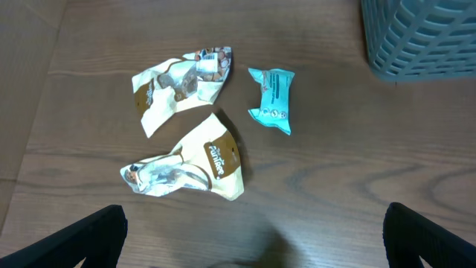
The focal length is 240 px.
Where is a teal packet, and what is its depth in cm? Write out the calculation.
Position in the image: (270, 115)
Edge pixels: (268, 127), (271, 69)
Size in the image = sqrt((271 - 268)^2 + (127 - 69)^2) = 58 px
Actual size ≈ 10.6 cm
Distance from the camera = focal length * actual size / size in the image = 240 * 10.6 / 58 = 43.9 cm
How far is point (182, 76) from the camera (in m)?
0.47
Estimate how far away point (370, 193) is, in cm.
38.7
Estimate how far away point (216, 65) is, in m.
0.47
